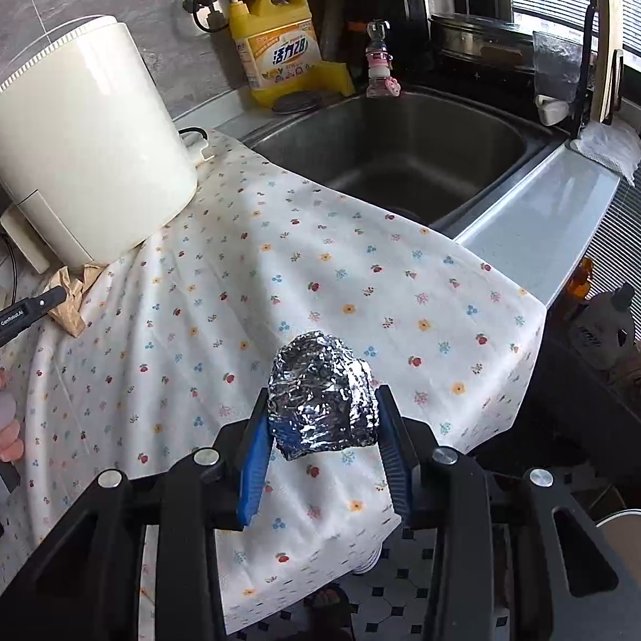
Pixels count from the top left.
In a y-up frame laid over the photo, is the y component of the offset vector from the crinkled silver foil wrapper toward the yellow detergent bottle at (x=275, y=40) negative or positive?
positive

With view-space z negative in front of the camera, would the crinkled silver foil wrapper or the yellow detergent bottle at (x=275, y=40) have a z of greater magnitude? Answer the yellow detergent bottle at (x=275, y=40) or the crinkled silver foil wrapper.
the yellow detergent bottle

